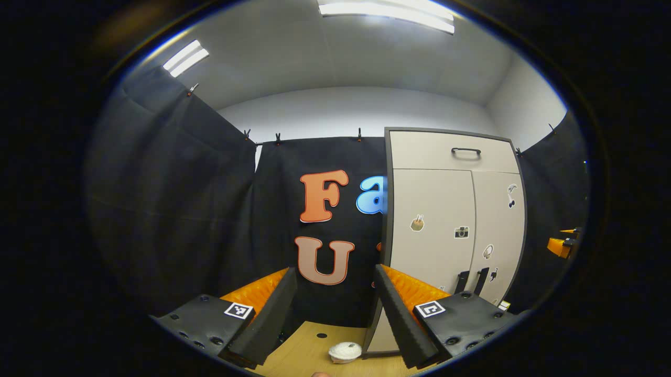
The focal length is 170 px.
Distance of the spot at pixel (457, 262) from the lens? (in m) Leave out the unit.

0.391

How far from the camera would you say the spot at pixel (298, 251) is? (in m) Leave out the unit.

0.849

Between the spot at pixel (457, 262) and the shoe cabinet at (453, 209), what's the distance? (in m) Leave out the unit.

0.203

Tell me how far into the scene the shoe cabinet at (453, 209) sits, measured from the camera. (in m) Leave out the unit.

0.424

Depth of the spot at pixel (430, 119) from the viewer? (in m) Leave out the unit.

1.716

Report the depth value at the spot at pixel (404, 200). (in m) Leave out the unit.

0.460

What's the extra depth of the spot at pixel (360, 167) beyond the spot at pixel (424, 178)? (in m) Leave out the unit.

0.477

